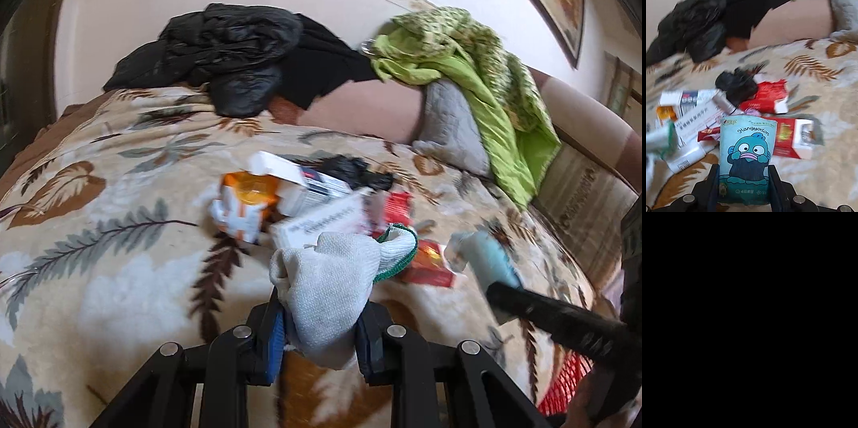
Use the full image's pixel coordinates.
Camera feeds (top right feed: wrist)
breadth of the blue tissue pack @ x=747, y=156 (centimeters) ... 4
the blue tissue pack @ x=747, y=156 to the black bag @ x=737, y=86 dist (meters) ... 0.16
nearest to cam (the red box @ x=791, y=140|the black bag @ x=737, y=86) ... red box
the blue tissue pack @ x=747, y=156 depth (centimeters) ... 11
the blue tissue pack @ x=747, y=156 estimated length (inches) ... 3
